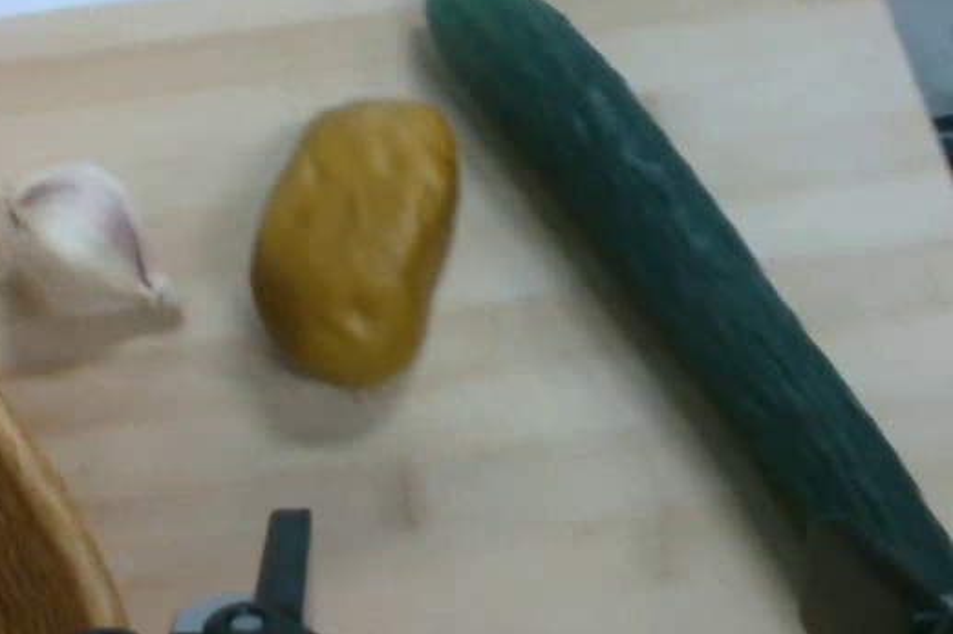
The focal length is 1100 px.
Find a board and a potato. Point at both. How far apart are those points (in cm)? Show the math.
Board: at (544, 523), depth ≈ 33.9 cm
Potato: at (357, 221), depth ≈ 32.2 cm
Gap across the image ≈ 10.7 cm
Depth gap = 33.9 - 32.2 = 1.7 cm
Total distance = √(gap across the image² + depth gap²) = √(10.7² + 1.7²) = 10.8 cm
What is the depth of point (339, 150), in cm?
33.2
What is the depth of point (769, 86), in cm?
39.0
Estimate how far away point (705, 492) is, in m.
0.340
